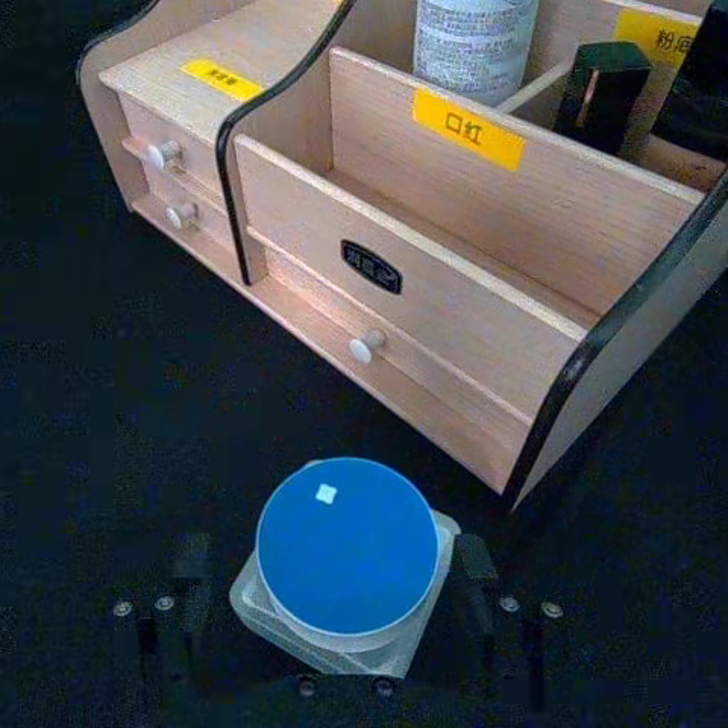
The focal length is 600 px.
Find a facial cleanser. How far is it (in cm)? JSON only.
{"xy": [476, 37], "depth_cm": 21.5}
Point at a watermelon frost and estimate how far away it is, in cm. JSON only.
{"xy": [346, 548], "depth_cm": 16.5}
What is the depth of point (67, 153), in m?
0.411
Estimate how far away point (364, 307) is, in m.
0.244
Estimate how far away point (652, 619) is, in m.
0.205
